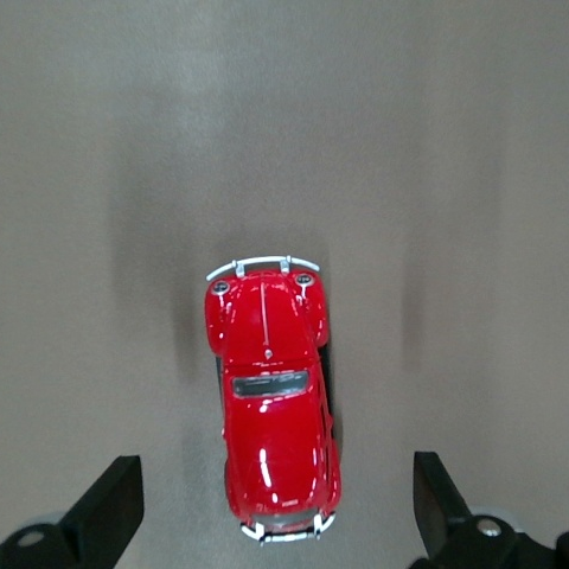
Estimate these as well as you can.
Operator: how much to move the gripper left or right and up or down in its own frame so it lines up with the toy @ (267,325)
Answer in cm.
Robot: It's 0.5 cm left and 4.9 cm up in the gripper's frame.
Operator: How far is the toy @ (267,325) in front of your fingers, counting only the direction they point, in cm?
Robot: The toy @ (267,325): 0.6 cm.
